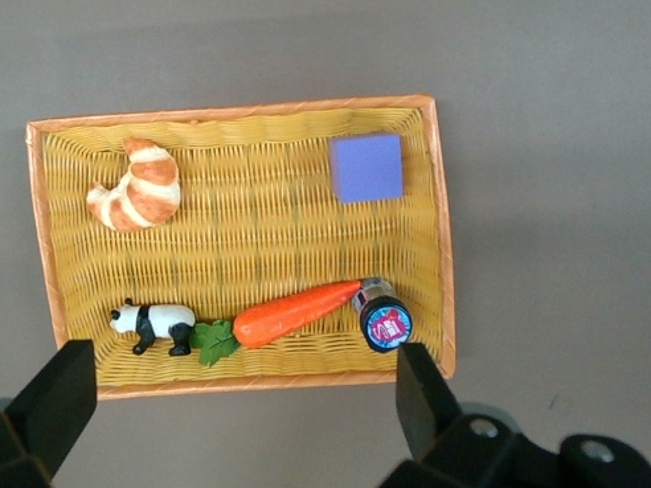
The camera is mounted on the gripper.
Query: How far in the gripper's pointing direction does the carrot at x=266, y=322 lie beyond the fingertips?
Result: about 360 mm
Query: Does the croissant at x=143, y=200 sit on the left-hand side of the gripper in this picture?
Result: yes
Query: In the tool frame, what is the left/right and up/down move toward the purple cube at x=367, y=163?
Result: 94 mm right; 48 mm up
Query: In this picture, the small bottle at x=384, y=318 is left of the gripper or right?
Result: right
Query: What's the approach-axis offset to the small bottle at x=384, y=318 from the fingertips?
Result: about 306 mm
Query: Approach-axis distance from fingertips to the purple cube at x=367, y=163, please.
Result: about 328 mm
